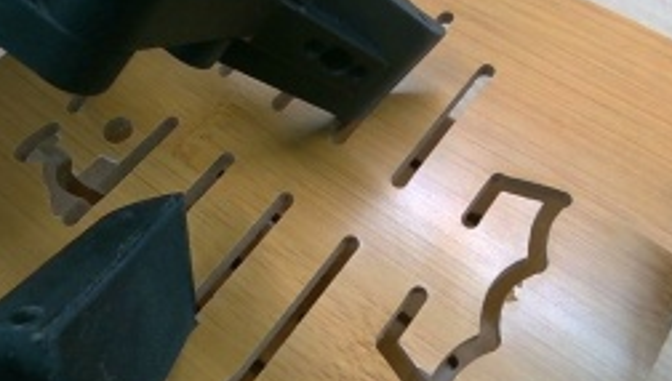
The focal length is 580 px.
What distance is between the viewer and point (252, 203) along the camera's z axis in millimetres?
101

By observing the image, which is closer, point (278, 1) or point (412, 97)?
point (278, 1)

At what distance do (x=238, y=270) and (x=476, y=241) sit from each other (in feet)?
0.128

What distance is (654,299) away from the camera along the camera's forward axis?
8.5cm

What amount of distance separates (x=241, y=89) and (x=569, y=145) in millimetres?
62

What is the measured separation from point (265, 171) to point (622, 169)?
0.202 ft

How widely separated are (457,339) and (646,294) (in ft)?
0.099

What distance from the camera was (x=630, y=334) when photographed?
8.3 centimetres

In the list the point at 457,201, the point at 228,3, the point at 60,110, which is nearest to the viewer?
the point at 228,3

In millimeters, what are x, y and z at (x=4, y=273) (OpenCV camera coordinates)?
(-55, 14, 103)

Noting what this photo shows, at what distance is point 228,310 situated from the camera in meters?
0.094

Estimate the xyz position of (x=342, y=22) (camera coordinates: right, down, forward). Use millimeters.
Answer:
(1, -27, 92)

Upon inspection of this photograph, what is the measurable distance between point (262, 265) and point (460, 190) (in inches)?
1.38

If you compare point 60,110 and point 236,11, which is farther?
point 60,110

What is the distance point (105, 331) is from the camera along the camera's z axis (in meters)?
0.066

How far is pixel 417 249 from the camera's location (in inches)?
3.68

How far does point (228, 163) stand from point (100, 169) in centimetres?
2.4

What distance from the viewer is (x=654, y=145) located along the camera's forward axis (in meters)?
0.095

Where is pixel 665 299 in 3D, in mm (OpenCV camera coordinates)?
(51, 17, 84)

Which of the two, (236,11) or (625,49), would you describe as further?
(625,49)

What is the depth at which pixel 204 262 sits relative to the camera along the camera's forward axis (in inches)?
3.86

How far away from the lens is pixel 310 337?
3.55 inches

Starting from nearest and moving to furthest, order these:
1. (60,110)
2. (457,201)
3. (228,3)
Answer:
(228,3), (457,201), (60,110)
